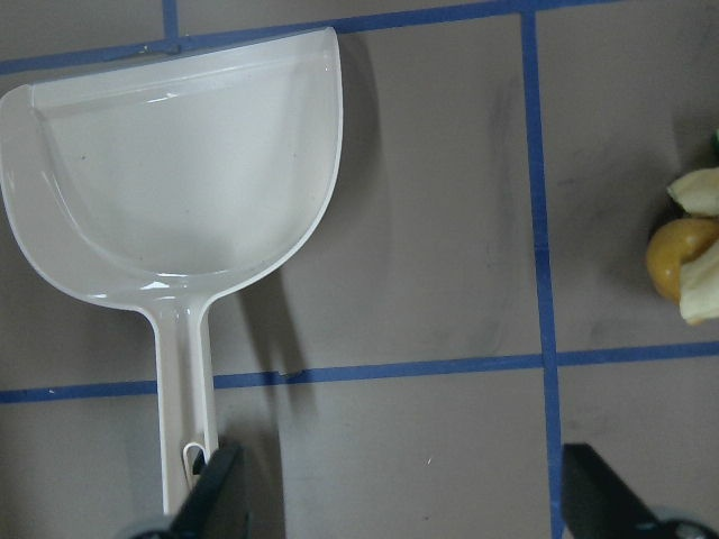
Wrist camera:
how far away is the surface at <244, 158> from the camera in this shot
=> 14.2 inches
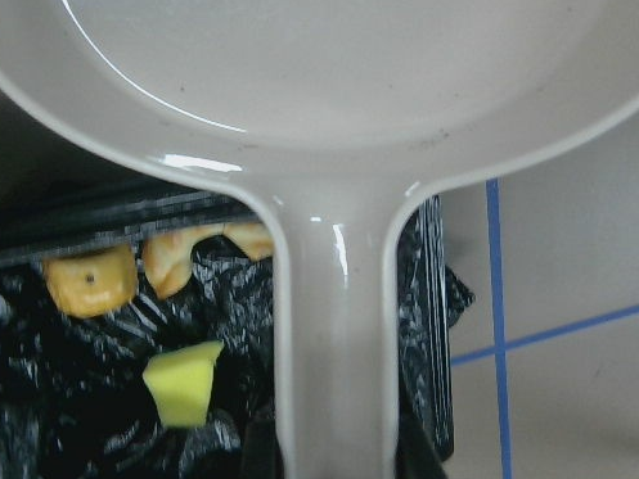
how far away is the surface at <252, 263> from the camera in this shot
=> 17.9 inches
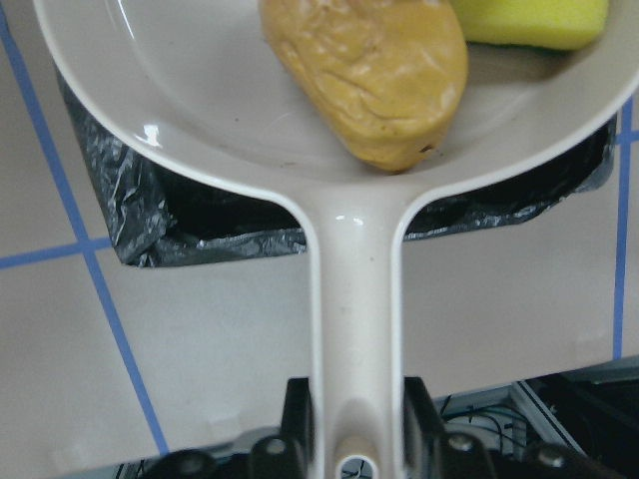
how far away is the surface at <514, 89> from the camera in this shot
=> 7.8 inches
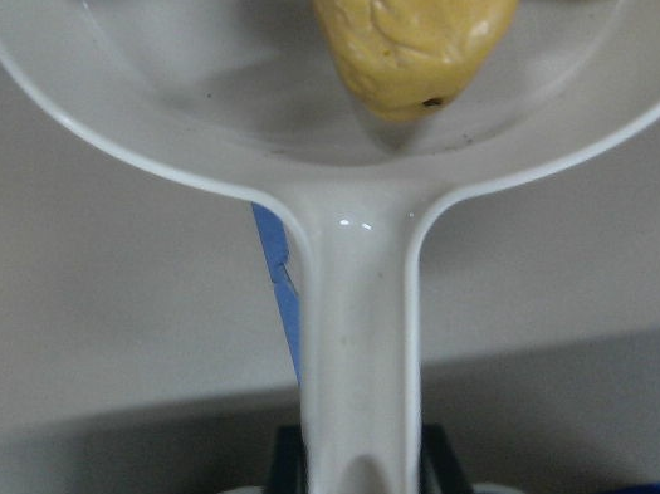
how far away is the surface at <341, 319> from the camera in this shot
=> 5.8 inches
